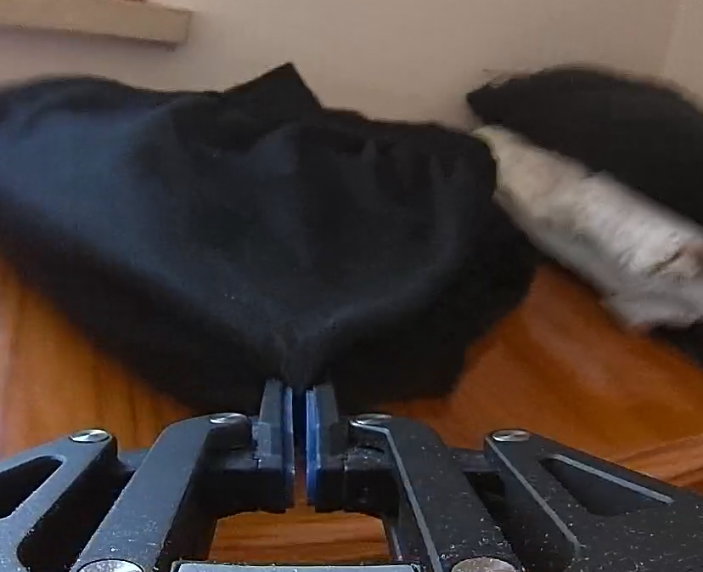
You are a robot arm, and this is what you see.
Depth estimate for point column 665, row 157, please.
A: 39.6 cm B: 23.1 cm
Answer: A
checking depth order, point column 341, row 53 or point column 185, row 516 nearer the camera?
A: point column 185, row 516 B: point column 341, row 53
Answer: A
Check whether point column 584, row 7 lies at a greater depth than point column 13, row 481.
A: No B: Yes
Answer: B
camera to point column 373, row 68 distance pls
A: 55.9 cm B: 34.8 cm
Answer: A
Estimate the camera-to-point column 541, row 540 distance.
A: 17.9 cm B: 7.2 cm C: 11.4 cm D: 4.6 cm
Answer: B
